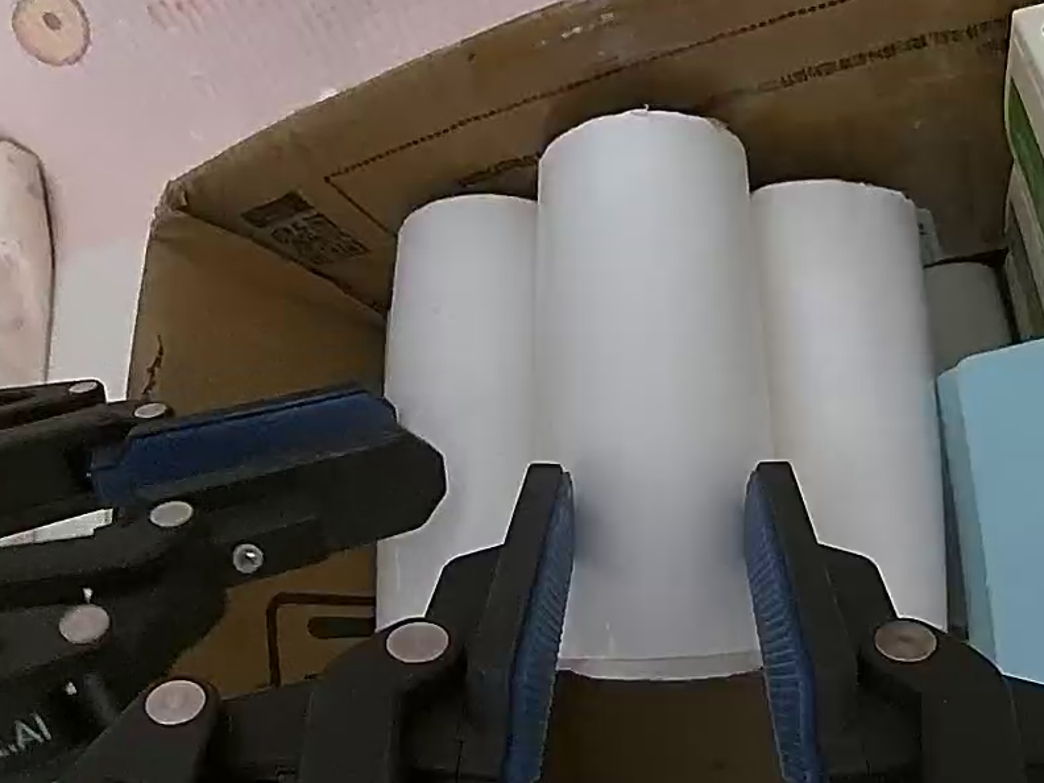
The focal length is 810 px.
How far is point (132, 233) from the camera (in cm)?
49.3
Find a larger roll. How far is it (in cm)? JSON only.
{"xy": [647, 297], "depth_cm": 14.1}
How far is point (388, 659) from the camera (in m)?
0.071
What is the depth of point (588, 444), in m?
0.135
